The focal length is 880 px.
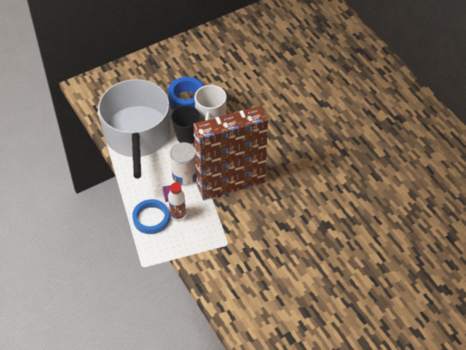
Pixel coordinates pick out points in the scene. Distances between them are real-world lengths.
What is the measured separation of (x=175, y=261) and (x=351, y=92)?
78.9cm

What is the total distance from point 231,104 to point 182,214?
44.1 cm

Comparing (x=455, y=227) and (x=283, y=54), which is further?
(x=283, y=54)

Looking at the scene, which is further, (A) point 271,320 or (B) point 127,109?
(B) point 127,109

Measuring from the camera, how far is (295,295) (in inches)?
88.73

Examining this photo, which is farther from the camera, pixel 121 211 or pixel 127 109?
pixel 121 211

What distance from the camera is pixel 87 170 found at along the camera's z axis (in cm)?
322.3

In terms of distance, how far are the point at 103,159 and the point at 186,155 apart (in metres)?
0.909

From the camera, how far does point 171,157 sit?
2385 mm

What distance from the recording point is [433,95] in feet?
8.732

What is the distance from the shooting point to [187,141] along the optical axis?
8.308 ft

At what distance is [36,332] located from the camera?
2.950 m

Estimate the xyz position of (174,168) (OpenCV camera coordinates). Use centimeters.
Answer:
(-16.1, -1.9, 240.6)

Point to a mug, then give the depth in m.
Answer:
(210,100), 2.601 m

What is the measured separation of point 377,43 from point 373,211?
2.134 ft

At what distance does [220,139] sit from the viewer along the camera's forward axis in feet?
7.354

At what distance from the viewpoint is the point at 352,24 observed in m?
2.846

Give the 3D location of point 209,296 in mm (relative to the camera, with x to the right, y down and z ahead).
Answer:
(-61, 312, 2252)
